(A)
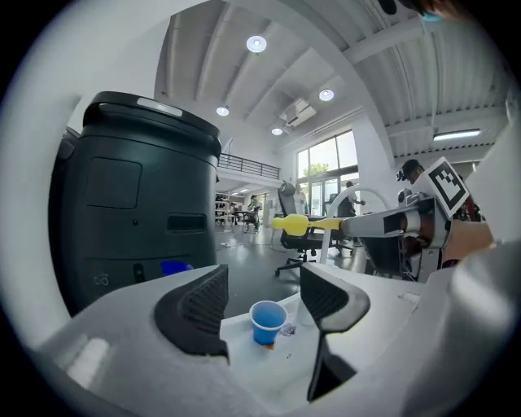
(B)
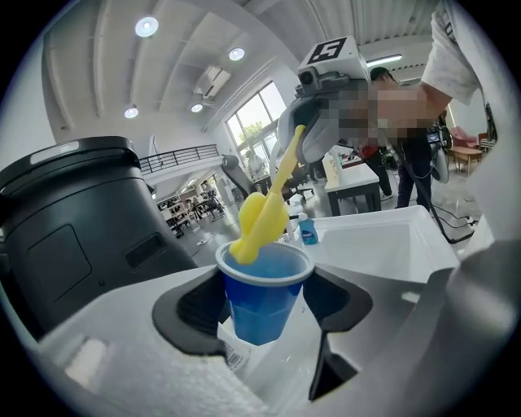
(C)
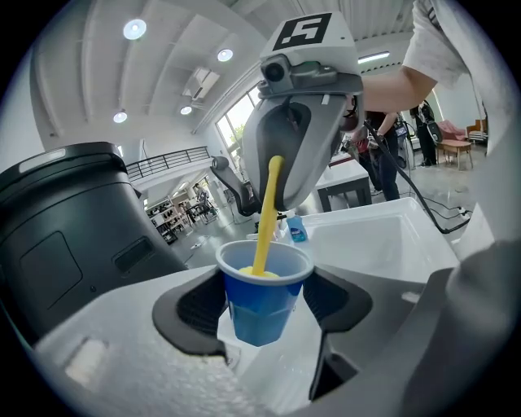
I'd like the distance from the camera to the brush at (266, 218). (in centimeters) Estimated at 8.4 cm.
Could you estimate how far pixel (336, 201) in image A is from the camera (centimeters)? About 25.8 cm from the camera.
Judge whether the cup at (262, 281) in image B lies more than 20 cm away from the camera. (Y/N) N.
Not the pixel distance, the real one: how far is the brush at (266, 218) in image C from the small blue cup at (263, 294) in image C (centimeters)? Roughly 5.2 cm.
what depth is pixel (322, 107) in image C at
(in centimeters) I'd estimate 7.4 cm.
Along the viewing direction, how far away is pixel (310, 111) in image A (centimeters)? About 422.4 cm.
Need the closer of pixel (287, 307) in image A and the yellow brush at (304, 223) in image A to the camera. It's the yellow brush at (304, 223) in image A.
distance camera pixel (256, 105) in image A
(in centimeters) Around 430.0 cm.
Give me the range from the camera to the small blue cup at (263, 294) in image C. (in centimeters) It's about 7.0 cm away.
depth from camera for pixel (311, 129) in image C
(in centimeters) Somewhere near 7.6 cm.
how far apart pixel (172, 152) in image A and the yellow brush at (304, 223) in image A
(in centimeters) Estimated: 39.6 cm.
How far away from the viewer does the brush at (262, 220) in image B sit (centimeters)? The camera is 8.4 cm from the brush at (262, 220) in image B.
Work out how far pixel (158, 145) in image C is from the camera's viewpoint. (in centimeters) Looks like 402.5 cm.
